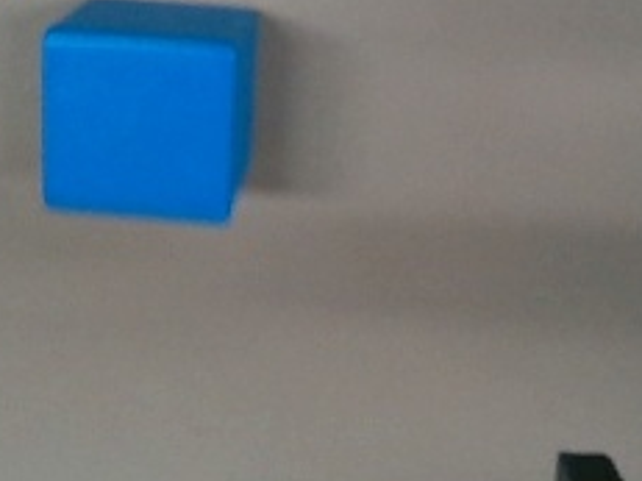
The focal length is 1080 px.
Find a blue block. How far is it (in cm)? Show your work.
Position in the image: (143, 76)
Endpoints: (138, 214), (153, 3)
Span in pixels = √((153 - 138)² + (214 - 3)²) = 212 px
Real span ≈ 5.9 cm
Depth = focal length · real span / span in pixels = 1080 · 5.9 / 212 = 30.1 cm
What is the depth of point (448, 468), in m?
0.357
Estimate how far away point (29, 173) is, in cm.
33.5
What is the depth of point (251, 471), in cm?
36.1
